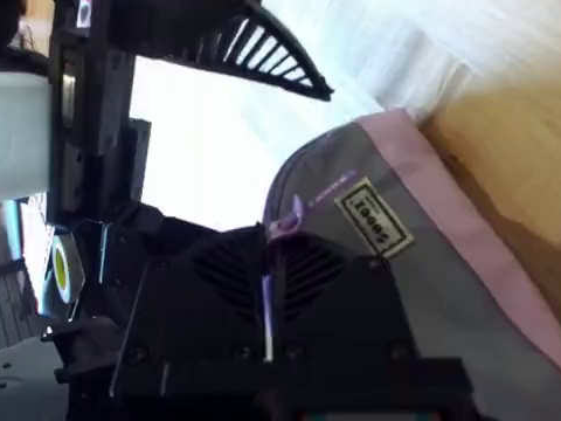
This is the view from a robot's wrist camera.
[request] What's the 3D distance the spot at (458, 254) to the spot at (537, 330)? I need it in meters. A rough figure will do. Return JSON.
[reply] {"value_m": 0.04}
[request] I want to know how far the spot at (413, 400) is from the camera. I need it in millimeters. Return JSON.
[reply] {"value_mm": 98}
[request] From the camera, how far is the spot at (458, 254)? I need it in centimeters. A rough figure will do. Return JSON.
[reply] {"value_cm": 20}
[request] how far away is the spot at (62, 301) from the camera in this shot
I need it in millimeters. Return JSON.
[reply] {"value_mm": 793}
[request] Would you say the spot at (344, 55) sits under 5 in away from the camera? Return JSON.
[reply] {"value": false}
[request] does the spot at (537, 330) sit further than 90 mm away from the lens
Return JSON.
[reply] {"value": true}
